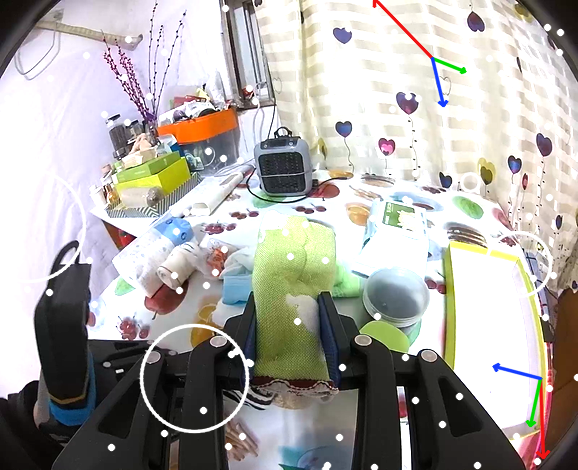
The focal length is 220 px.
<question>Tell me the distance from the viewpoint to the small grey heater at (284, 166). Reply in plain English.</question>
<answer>17 inches or so.</answer>
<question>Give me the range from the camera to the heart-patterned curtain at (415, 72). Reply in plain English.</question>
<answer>It's roughly 14 inches from the lens.</answer>
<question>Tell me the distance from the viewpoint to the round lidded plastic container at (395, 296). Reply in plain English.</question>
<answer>The depth is 8 inches.</answer>
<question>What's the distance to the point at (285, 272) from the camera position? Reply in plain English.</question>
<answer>Maybe 5 inches.</answer>
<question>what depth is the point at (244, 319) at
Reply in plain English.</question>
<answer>Close to 4 inches.</answer>
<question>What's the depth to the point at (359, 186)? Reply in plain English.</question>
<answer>The point at (359, 186) sits about 20 inches away.</answer>
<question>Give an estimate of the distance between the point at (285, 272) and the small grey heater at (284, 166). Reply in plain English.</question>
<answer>Looks like 15 inches.</answer>
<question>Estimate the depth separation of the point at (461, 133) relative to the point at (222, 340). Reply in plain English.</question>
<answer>Depth difference is 12 inches.</answer>
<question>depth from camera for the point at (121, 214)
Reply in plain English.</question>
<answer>The camera is 23 inches from the point at (121, 214).</answer>
